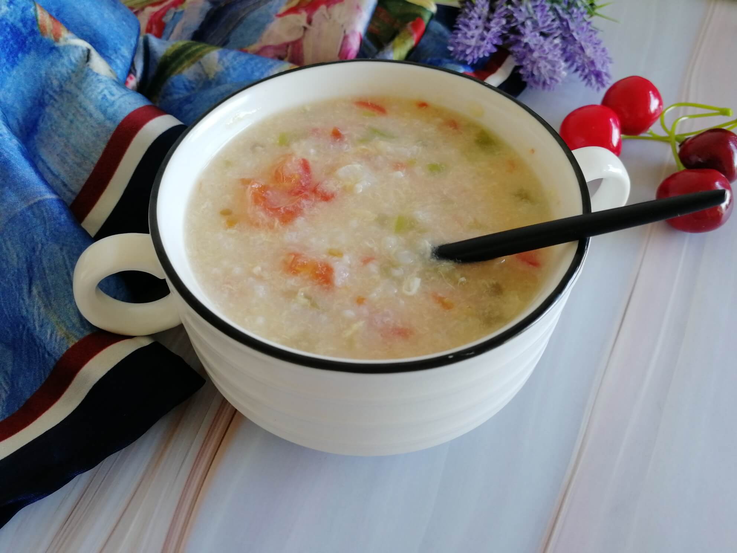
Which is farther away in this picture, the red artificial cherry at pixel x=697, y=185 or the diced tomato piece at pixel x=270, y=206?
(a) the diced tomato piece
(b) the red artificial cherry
(b)
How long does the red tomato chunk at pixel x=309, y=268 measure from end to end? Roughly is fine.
15 mm
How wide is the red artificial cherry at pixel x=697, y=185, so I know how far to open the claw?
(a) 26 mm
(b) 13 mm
(a)
